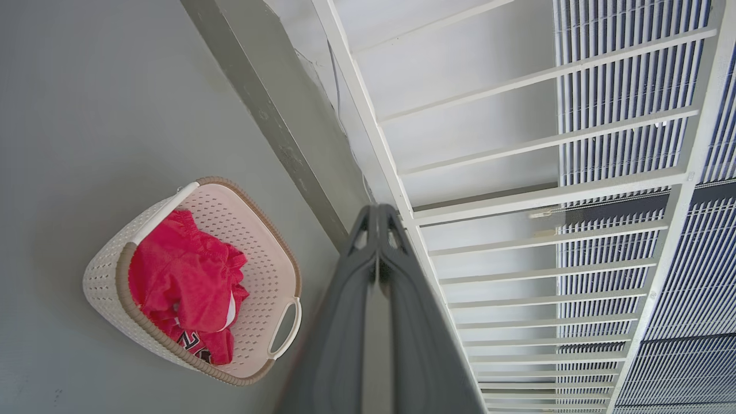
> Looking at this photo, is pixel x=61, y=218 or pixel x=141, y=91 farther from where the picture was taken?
pixel x=141, y=91
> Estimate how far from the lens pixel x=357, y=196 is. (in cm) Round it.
about 101 centimeters
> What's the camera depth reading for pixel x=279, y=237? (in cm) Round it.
about 50 centimeters
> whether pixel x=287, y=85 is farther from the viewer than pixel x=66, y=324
yes
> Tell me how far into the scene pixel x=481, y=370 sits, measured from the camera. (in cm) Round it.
about 143 centimeters
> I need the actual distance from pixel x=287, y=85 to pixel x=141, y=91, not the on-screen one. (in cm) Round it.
about 35 centimeters
